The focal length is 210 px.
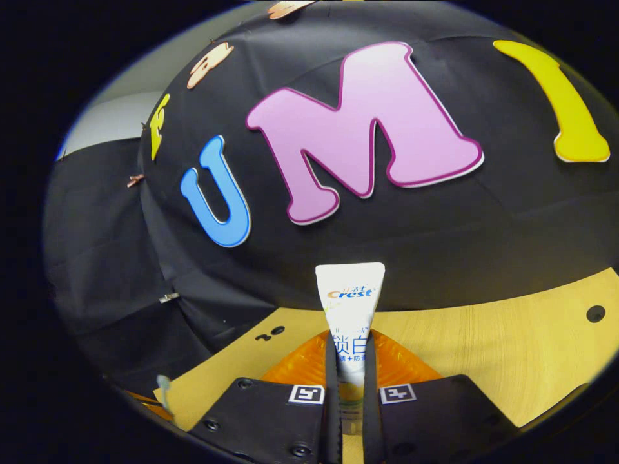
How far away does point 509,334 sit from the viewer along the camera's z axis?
18.7 cm

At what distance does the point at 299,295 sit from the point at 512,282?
0.568 m

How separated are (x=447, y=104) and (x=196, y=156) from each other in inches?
24.31

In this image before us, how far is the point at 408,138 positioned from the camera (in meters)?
0.246

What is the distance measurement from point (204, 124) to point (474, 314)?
33.57 inches

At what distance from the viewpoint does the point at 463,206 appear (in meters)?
0.243

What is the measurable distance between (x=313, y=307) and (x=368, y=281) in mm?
557

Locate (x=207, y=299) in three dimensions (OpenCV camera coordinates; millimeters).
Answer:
(-496, 347, 853)

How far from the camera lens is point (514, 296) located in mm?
244

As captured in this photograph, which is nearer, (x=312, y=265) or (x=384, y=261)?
(x=384, y=261)

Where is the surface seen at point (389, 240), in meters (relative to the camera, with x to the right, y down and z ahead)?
(0.138, 0.017, 0.342)

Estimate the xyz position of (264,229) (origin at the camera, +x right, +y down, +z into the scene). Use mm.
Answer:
(-111, -7, 496)

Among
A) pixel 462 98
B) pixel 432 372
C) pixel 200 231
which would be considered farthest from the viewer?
pixel 200 231

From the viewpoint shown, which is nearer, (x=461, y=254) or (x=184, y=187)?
(x=461, y=254)

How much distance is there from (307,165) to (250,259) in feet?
1.263

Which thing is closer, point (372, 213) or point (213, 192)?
point (372, 213)

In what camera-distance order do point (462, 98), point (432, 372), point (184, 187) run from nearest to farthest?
1. point (432, 372)
2. point (462, 98)
3. point (184, 187)

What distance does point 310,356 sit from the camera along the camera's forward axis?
9.2 cm

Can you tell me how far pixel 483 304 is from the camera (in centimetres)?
30.1

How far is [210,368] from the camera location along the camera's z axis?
52.9 cm

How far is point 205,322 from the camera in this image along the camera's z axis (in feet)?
2.832

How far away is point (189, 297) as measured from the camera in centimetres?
85.9

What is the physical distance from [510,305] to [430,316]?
0.191m
